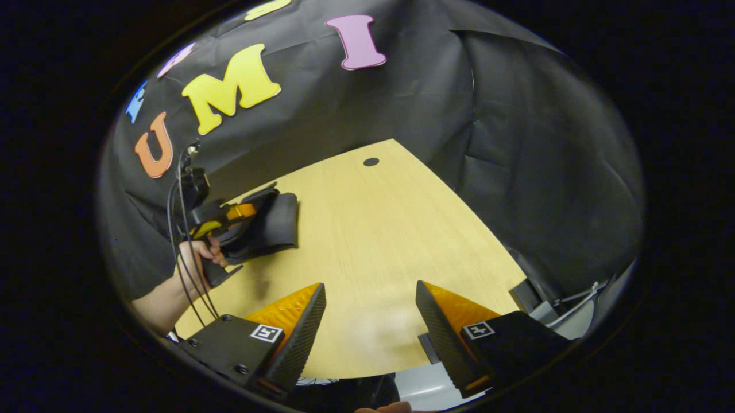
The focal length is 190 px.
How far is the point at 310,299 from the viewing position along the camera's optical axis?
116 millimetres

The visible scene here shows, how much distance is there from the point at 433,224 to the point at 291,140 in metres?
0.578

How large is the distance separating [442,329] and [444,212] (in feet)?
1.098

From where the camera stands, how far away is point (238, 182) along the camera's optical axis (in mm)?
632

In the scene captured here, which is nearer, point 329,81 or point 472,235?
point 472,235

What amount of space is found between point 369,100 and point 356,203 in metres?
0.443

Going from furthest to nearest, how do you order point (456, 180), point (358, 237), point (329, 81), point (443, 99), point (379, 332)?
point (456, 180), point (443, 99), point (329, 81), point (358, 237), point (379, 332)

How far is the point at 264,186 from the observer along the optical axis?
68.7cm

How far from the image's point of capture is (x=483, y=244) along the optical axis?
0.987ft

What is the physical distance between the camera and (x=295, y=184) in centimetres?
62.8

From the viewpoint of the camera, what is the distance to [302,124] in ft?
1.849

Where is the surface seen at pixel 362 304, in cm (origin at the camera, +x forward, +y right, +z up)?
(28.5, -1.1, -18.5)

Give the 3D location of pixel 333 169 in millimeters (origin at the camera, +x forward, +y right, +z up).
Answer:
(636, -126, 168)

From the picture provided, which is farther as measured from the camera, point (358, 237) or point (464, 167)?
point (464, 167)

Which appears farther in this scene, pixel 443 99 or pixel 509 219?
pixel 509 219

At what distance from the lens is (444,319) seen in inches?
3.42

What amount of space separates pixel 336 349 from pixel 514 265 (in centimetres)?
35.9

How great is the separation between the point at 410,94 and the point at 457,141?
0.316 m

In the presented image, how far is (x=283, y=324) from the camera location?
0.264 ft

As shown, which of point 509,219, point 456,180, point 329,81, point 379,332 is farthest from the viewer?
point 456,180

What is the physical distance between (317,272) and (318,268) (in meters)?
0.012

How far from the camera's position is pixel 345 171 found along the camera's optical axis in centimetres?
60.5

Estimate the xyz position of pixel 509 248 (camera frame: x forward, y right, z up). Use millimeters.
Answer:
(754, 746, -223)
